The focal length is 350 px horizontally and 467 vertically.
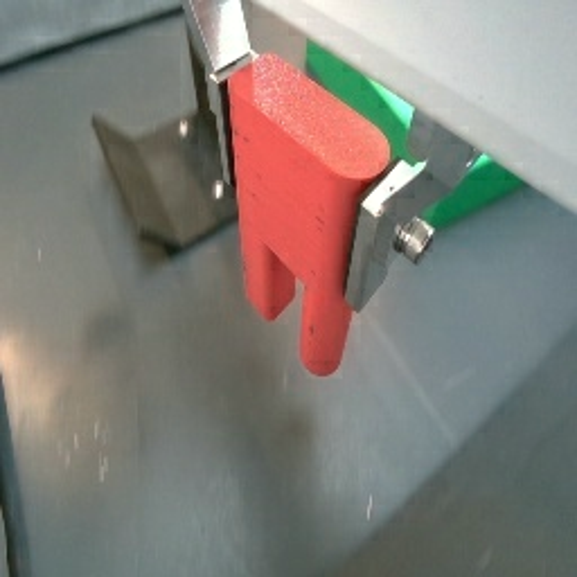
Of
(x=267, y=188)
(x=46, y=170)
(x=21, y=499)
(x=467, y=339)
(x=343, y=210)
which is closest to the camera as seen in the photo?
(x=343, y=210)

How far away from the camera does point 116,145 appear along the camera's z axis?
12.08 inches

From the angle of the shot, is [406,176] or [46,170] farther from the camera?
[46,170]

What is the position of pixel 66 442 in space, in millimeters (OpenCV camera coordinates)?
(-139, 75, 224)

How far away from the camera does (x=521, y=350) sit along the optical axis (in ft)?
0.853

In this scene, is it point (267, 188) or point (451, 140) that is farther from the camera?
point (267, 188)

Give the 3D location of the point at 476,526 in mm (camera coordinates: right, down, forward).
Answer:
(98, 90, 175)

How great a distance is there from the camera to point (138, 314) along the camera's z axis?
0.266 metres

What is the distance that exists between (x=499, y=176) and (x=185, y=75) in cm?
33.5

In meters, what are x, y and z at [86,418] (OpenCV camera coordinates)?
(-0.129, 0.065, 0.232)

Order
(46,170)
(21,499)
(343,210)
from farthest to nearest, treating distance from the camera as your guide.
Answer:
(46,170) > (21,499) > (343,210)

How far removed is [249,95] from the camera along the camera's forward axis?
12.5cm

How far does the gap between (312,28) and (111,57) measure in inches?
16.63

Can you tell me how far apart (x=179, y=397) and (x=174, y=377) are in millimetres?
12

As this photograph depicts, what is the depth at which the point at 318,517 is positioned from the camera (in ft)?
0.687

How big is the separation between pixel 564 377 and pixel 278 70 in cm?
23.3

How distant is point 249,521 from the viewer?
207 mm

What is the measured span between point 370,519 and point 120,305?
0.209 m

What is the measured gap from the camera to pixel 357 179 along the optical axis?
0.343 ft

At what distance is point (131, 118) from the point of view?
1.207 feet

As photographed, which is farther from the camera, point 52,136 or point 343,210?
point 52,136

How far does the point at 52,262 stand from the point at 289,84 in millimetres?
250

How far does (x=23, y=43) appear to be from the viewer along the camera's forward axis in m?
0.402
